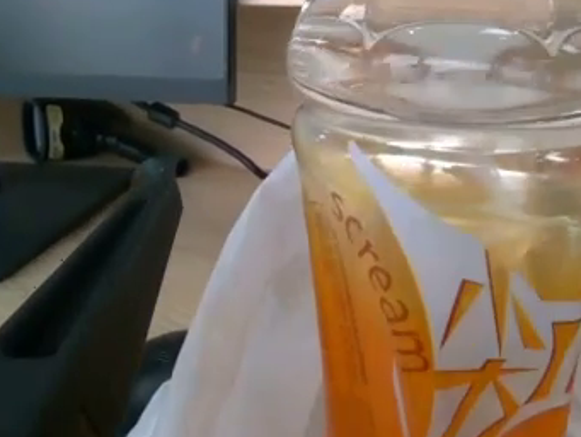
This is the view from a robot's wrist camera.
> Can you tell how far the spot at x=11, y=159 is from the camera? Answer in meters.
0.575 m
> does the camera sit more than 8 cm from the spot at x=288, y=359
yes
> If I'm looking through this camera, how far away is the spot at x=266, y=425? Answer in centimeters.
18.2 cm
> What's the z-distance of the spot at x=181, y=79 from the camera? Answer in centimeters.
37.2 cm
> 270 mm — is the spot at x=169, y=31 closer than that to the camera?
no
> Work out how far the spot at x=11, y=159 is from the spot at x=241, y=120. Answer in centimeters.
23.0 cm
